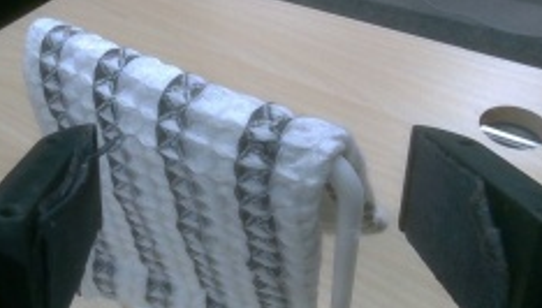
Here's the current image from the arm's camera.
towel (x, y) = (179, 179)
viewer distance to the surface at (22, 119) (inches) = 17.9
